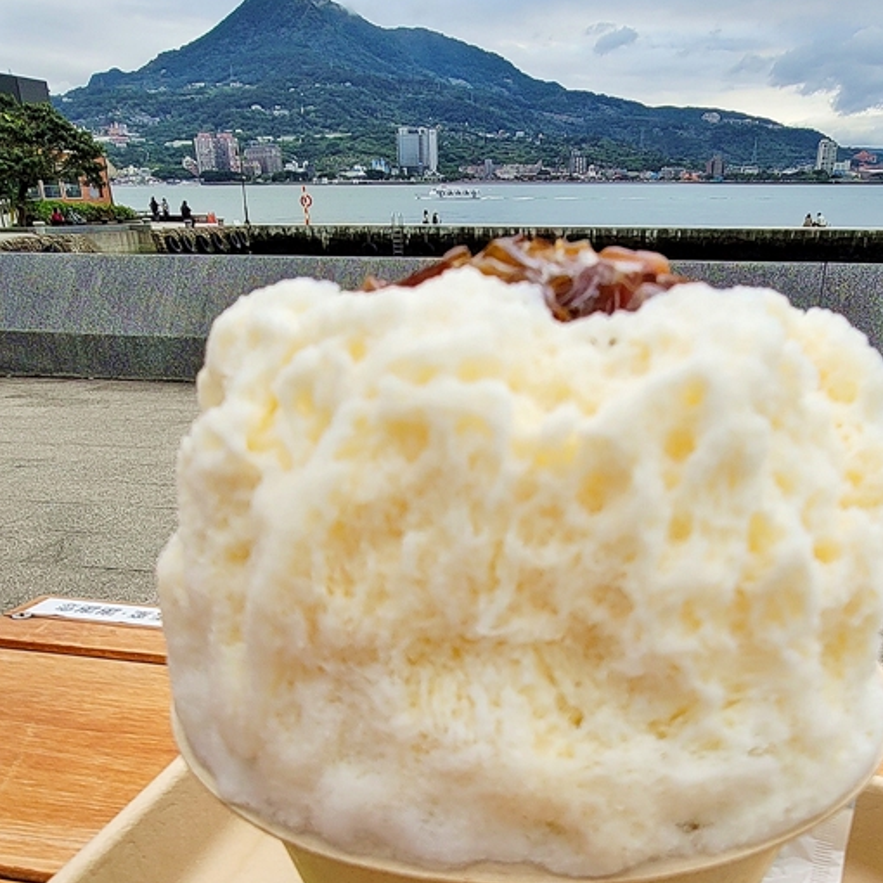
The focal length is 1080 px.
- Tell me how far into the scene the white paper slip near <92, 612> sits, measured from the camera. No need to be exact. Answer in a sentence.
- Its depth is about 0.44 metres.
